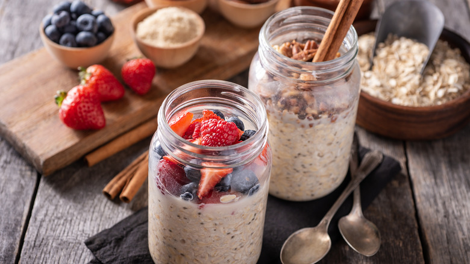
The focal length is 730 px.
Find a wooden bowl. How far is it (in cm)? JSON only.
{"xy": [77, 52], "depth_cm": 62.6}
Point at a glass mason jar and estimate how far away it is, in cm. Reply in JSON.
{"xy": [306, 104], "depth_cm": 50.4}
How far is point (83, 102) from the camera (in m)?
0.573
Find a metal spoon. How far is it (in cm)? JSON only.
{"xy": [356, 219], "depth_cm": 54.3}
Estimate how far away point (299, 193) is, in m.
0.551
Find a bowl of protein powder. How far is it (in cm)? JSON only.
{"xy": [168, 34], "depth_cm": 63.7}
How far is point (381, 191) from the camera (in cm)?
57.6
